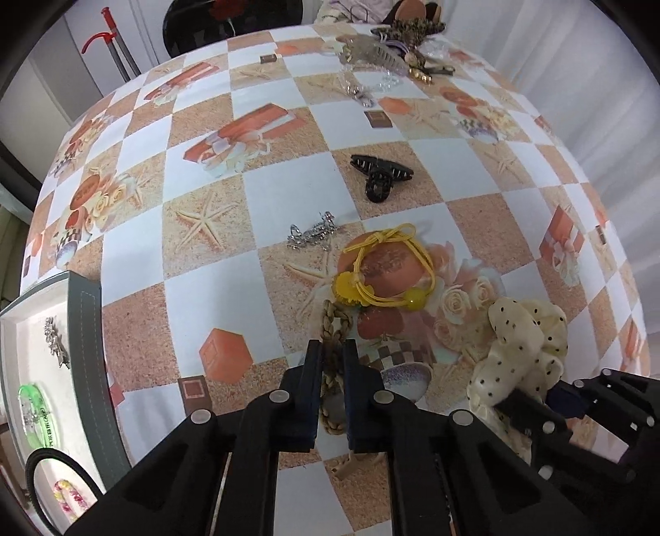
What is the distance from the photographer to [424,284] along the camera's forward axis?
0.15 meters

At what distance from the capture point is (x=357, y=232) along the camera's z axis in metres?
0.15

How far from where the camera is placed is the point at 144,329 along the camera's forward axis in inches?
5.07

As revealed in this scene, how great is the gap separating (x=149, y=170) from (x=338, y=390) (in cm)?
22.5

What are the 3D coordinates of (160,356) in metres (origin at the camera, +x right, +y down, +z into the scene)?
(-0.106, 0.045, 0.125)

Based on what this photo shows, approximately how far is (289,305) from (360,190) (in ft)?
0.29

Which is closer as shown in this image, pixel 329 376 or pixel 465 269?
pixel 329 376

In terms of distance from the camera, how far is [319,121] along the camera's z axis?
181mm

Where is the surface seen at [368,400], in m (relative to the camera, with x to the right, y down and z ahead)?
(0.012, 0.040, 0.079)

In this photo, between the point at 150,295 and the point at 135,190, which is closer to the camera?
the point at 150,295

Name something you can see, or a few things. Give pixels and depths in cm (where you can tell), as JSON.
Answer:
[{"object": "yellow hair tie", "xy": [383, 272]}, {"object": "grey-rimmed tray", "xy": [88, 350]}, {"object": "checkered tablecloth", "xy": [288, 103], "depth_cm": 18.7}, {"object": "scrunchie", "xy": [524, 338], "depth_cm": 10.7}, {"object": "green bangle", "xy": [37, 416]}, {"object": "braided tan hair band", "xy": [335, 321]}]

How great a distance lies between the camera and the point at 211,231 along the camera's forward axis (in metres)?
0.15

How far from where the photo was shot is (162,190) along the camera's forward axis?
15.7 centimetres

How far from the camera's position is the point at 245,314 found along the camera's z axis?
0.446 ft

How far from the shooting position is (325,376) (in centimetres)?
12.4

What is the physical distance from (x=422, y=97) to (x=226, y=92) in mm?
203

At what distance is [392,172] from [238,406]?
0.557 feet

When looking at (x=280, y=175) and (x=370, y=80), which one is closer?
(x=280, y=175)
